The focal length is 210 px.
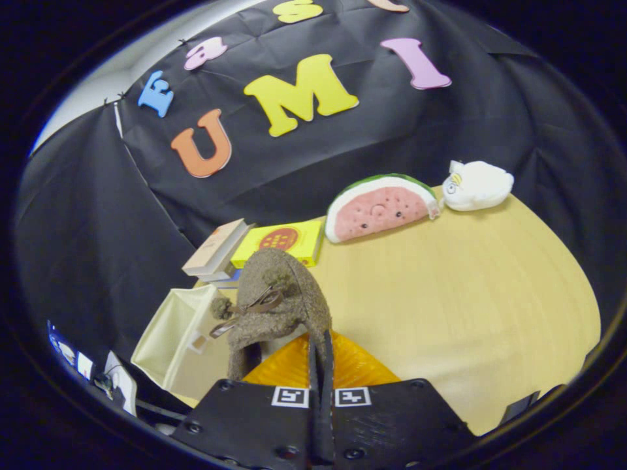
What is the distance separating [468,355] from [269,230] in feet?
2.143

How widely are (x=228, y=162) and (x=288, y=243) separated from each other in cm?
53.5

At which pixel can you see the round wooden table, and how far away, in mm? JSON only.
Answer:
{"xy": [460, 307], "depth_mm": 264}

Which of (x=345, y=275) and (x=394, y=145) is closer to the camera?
(x=345, y=275)

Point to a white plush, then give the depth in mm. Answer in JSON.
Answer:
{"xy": [478, 185], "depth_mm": 378}

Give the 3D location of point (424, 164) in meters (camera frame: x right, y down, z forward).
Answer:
(0.420, -0.318, 0.687)

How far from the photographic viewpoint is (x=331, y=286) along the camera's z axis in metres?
0.453

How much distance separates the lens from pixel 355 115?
24.57 inches

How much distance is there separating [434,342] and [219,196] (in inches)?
39.68

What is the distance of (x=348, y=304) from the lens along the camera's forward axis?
0.388m

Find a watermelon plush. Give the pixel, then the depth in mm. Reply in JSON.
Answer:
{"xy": [380, 207], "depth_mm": 496}

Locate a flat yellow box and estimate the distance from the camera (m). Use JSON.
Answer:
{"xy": [277, 241], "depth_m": 0.616}

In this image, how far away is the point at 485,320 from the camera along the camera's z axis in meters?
0.214

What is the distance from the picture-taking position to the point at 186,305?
45.2cm

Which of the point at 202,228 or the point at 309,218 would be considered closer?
the point at 309,218

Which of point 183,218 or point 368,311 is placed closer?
point 368,311

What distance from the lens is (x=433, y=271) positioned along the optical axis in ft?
1.176

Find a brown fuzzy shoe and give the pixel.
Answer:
[280, 297]

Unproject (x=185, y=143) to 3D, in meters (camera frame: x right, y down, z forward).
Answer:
(-0.621, -0.499, 0.767)

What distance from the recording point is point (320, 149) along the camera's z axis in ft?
2.398

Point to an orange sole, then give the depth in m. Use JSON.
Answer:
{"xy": [355, 369], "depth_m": 0.088}

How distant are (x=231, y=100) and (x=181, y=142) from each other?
0.347m

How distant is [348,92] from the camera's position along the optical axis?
22.46 inches
